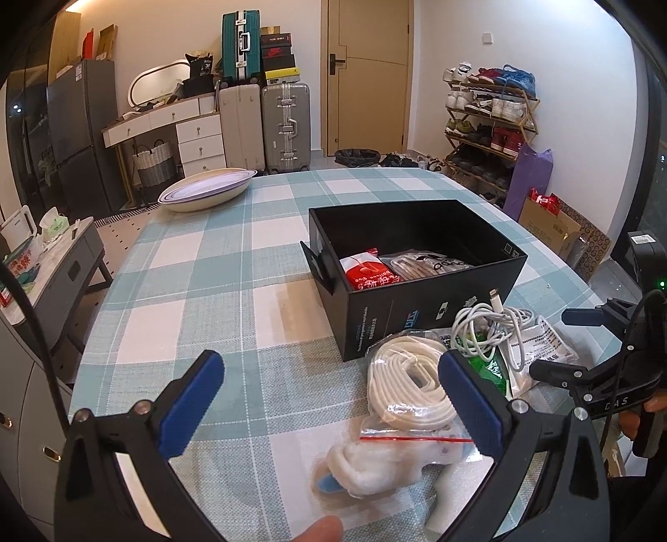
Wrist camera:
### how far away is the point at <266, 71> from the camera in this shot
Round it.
Roughly 138 centimetres.

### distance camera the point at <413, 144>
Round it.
It's 236 centimetres away.

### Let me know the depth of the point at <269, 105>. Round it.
148 centimetres or so.

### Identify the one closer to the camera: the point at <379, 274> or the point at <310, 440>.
The point at <310, 440> is closer to the camera.

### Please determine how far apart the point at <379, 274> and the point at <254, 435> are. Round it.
That's roughly 17 centimetres.

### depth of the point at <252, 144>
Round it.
Close to 165 centimetres.

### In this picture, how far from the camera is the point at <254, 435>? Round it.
Looks like 14 centimetres.

